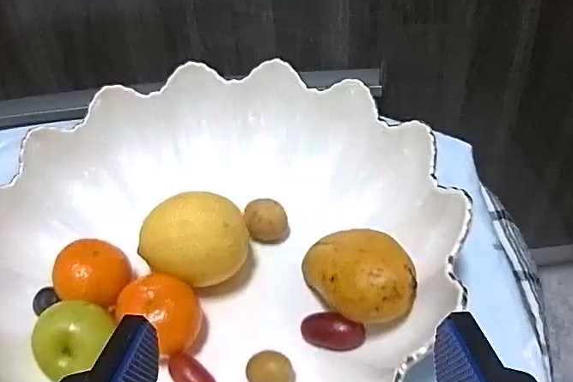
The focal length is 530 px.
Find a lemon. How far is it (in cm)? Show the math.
Pixel: (194, 236)
Edges: (147, 216), (246, 257)
Apparent size = sqrt((246 - 147)**2 + (257 - 216)**2) = 107 px
Real size ~ 5.9 cm
Distance from the camera = focal length * real size / apparent size = 530 * 5.9 / 107 = 29.2 cm
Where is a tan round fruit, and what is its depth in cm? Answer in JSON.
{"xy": [266, 216], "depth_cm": 32.4}
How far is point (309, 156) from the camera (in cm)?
35.5
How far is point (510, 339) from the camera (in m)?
0.26
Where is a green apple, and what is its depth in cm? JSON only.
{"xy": [70, 333], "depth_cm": 23.2}
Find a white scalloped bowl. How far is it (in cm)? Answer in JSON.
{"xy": [295, 143], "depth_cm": 36.0}
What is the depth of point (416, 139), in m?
0.31
